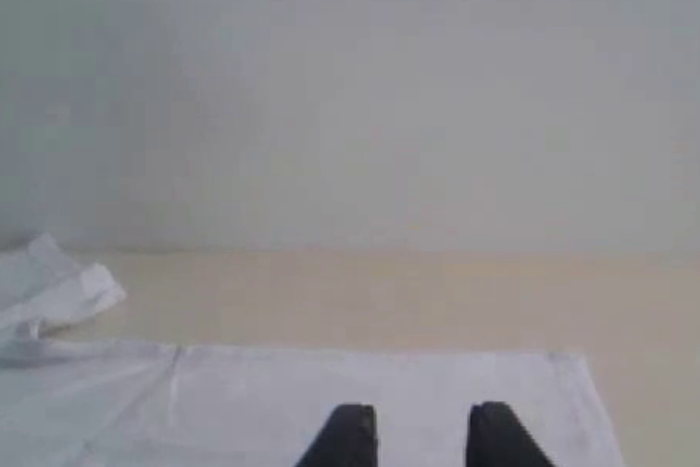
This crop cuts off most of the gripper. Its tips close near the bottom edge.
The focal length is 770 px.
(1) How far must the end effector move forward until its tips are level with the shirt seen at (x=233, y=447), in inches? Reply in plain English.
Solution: To be level with the shirt seen at (x=233, y=447), the gripper must still advance 11.3 inches.
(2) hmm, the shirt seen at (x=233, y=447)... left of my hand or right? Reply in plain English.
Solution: Relative to the end effector, the shirt seen at (x=233, y=447) falls on the left.
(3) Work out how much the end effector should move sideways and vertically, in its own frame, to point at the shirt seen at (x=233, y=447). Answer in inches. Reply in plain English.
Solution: The sideways and vertical offset from the gripper's axis to the shirt seen at (x=233, y=447) is 4.2 inches left and 7.7 inches down.
